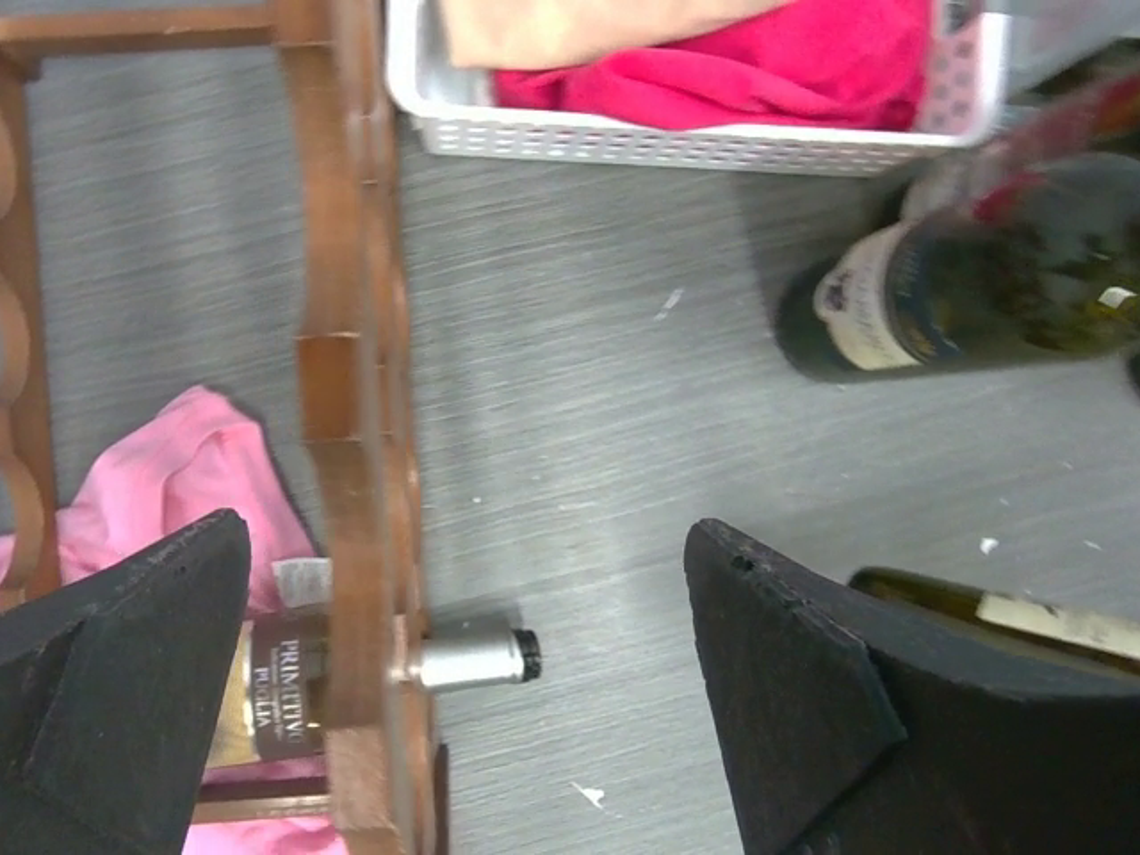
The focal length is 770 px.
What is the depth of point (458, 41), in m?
0.377
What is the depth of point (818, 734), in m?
0.089
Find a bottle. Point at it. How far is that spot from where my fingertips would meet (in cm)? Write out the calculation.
Where the fingertips would meet: at (463, 524), depth ≈ 14.9 cm
Bottle: at (1035, 275), depth ≈ 25.8 cm
Ahead = object depth - fingertip depth = 25.8 - 14.9 = 10.9 cm
Right of the fingertips ≈ 19.2 cm
Down from the fingertips ≈ -7.1 cm
Straight-line distance = √(ahead² + right² + down²) = √(10.9² + 19.2² + (-7.1)²) = 23.2 cm
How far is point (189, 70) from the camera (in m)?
0.440
